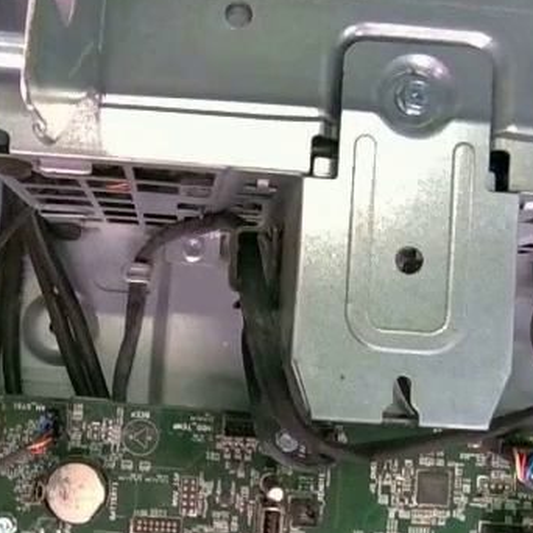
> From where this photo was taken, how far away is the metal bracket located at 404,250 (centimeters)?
13.4 centimeters
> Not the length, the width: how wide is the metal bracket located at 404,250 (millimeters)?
48 millimeters
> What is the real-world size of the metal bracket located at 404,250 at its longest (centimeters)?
8.2 centimeters
